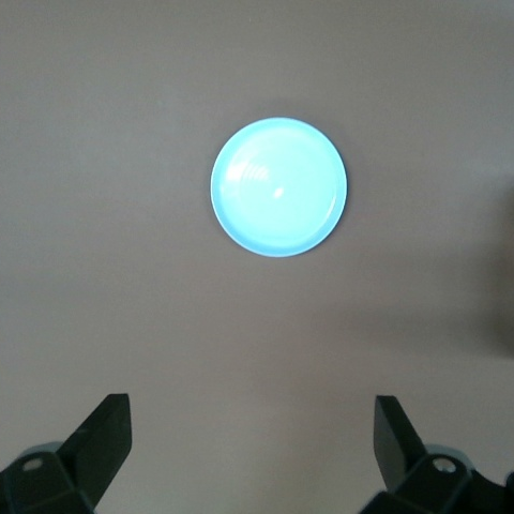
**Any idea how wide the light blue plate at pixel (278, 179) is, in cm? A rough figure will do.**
Edge to edge, the light blue plate at pixel (278, 179) spans 18 cm.

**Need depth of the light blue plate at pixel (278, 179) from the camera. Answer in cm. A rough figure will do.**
Looking through the camera, the light blue plate at pixel (278, 179) is about 57 cm away.

